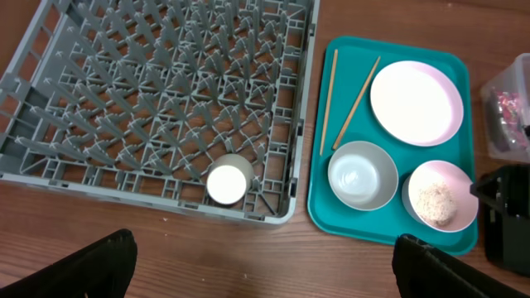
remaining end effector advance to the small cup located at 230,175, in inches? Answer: Roughly 10.0in
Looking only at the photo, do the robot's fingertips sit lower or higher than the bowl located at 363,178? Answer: Lower
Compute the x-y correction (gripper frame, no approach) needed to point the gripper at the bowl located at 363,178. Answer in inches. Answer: 7.0in to the right; 7.6in down
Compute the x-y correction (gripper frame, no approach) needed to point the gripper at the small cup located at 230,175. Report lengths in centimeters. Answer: 4.9cm to the left; 12.7cm down
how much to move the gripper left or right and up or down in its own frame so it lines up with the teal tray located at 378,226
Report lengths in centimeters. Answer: 19.9cm to the right; 25.9cm down
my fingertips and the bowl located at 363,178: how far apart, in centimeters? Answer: Roughly 43.7cm
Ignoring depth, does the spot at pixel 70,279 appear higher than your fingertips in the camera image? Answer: No
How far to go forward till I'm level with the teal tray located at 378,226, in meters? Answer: Roughly 0.297m
